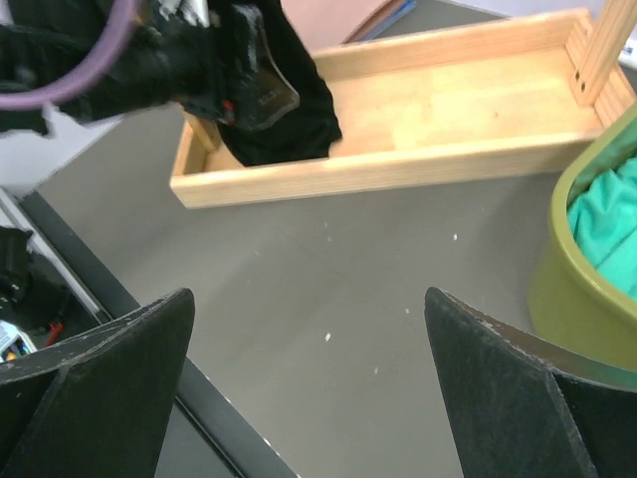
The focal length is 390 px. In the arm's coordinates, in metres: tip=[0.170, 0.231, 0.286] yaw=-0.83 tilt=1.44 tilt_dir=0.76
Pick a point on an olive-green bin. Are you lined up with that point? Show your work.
Olive-green bin: pixel (578, 309)
Where the gripper would land, going straight down: (363, 413)
Offset right in the picture ≈ 0.166 m
Offset up in the picture ≈ 0.043 m
Picture right, in the arm's axes = (cos(yaw), sin(yaw)) = (cos(-0.83), sin(-0.83)) = (0.675, -0.738)
Picture up, in the arm's axes = (-sin(yaw), cos(yaw)) = (0.738, 0.675)
Move = offset right × picture right + offset up × picture up = 0.166 × (0.675, -0.738) + 0.043 × (0.738, 0.675) = (0.144, -0.093) m
Target = tip + move = (0.170, 0.231) + (0.144, -0.093) = (0.314, 0.138) m
Length of the move = √(0.144² + (-0.093)²) = 0.171 m
Lined up (within 0.02 m)? 0.171 ≥ 0.02, so no
